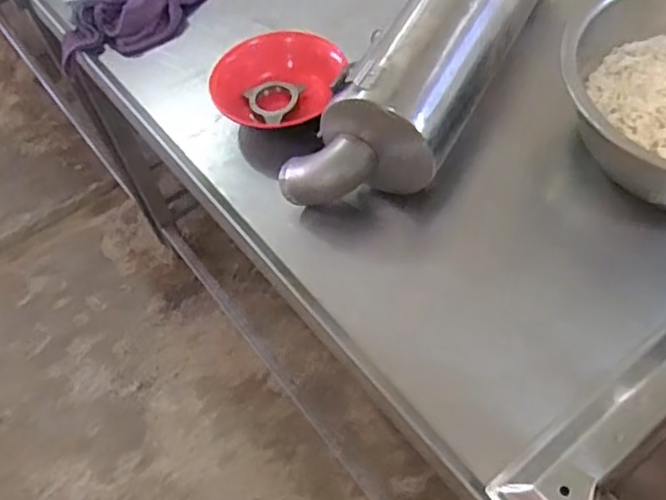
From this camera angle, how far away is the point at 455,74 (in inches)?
28.16

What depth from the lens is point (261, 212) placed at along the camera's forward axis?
2.505 feet

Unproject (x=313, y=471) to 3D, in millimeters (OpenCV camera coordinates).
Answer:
(-41, 458, 1339)

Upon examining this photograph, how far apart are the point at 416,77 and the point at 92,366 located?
45.54 inches

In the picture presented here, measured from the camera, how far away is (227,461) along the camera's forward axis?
138.4 cm

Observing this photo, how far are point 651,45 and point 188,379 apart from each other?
3.796 ft

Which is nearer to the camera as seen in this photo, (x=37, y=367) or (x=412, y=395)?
(x=412, y=395)

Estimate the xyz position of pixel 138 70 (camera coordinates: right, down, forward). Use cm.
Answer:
(-28.5, -26.3, 95.1)

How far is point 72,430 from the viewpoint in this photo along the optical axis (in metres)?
1.44

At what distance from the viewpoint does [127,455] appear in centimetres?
141.0

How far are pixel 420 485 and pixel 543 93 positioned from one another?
32.35 inches

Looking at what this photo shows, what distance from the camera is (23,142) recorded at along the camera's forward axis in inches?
78.23

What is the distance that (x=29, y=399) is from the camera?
1483 mm

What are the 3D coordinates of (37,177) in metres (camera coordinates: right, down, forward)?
(-0.860, -0.212, 1.888)

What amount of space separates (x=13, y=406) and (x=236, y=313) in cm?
54.0

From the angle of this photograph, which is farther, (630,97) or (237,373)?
(237,373)

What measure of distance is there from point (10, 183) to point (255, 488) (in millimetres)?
1166

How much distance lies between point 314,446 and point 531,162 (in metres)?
0.79

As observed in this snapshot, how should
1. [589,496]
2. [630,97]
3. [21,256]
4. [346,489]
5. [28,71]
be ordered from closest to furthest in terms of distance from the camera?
[589,496] < [630,97] < [346,489] < [21,256] < [28,71]

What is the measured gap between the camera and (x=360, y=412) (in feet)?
4.70

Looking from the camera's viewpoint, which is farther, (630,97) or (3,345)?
(3,345)

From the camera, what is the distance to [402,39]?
0.71 metres

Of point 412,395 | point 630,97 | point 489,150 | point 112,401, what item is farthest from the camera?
point 112,401
